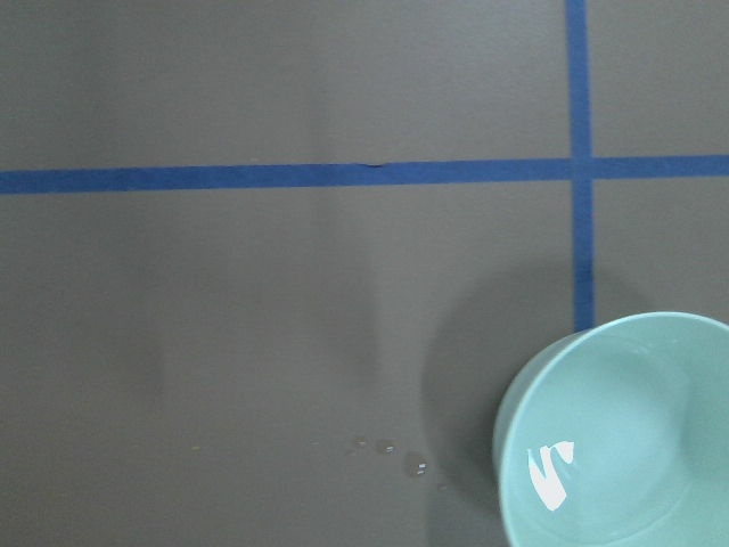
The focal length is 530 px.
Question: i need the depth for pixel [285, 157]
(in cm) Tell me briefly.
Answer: From the viewpoint of this photo, pixel [285, 157] is 23.5 cm away.

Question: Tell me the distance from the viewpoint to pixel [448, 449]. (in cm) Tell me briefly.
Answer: Pixel [448, 449] has a depth from the camera of 24.1 cm.

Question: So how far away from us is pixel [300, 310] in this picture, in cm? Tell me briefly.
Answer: Pixel [300, 310] appears at a camera distance of 23.6 cm.

